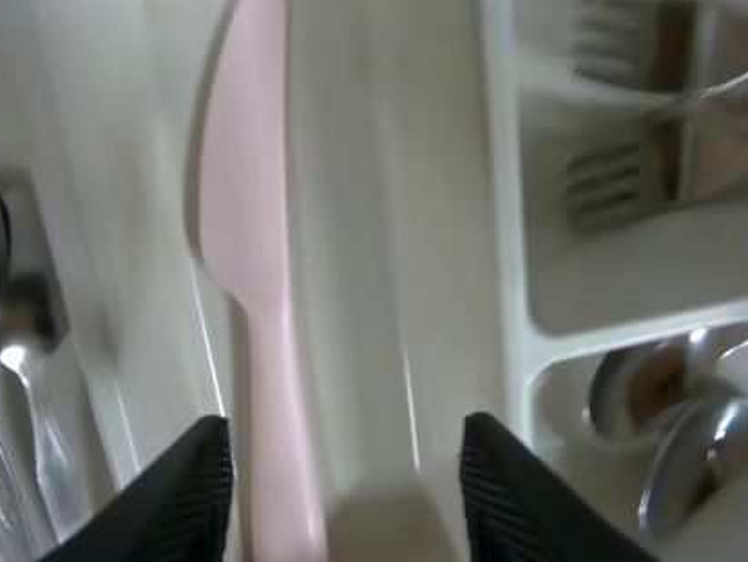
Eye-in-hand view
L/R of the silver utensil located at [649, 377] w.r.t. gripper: right
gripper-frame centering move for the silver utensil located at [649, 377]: 8.6 cm to the right, 3.7 cm down
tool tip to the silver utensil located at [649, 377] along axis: 6.2 cm
